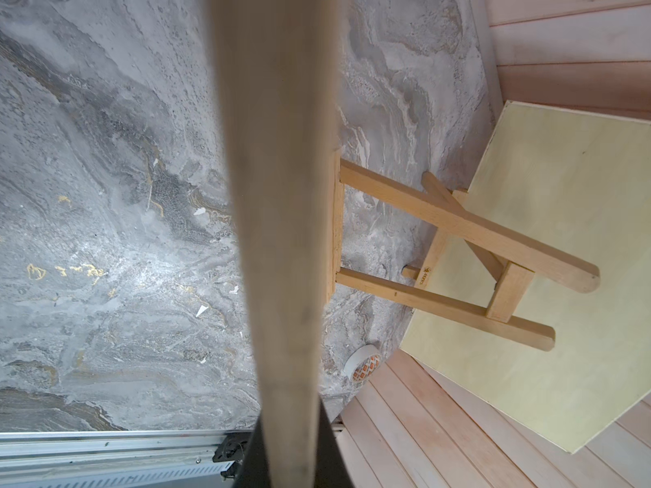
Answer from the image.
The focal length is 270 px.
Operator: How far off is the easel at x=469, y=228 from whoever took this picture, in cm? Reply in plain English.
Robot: The easel at x=469, y=228 lies at roughly 23.9cm from the camera.
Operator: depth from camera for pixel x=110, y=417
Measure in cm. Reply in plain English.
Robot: Pixel x=110, y=417 sits 33.8cm from the camera.
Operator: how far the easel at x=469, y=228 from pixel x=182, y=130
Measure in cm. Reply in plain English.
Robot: Straight-line distance, the easel at x=469, y=228 to pixel x=182, y=130: 26.3cm.
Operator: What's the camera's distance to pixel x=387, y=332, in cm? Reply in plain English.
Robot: Seen from the camera, pixel x=387, y=332 lies at a depth of 65.6cm.
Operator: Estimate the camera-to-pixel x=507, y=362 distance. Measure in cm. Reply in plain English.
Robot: Relative to the camera, pixel x=507, y=362 sits at a depth of 48.5cm.
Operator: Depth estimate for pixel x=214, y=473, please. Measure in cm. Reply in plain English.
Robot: The z-distance from the camera to pixel x=214, y=473 is 54.4cm.
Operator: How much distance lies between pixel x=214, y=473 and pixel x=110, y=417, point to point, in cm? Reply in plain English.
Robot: From pixel x=214, y=473 to pixel x=110, y=417 it is 31.5cm.
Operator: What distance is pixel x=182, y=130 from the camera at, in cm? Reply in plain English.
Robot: Pixel x=182, y=130 lies at roughly 24.0cm from the camera.
